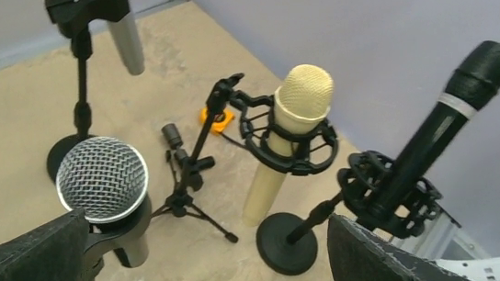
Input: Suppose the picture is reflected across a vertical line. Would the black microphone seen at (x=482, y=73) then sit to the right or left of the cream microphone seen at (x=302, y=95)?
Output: left
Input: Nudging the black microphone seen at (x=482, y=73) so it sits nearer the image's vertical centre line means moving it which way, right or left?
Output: left
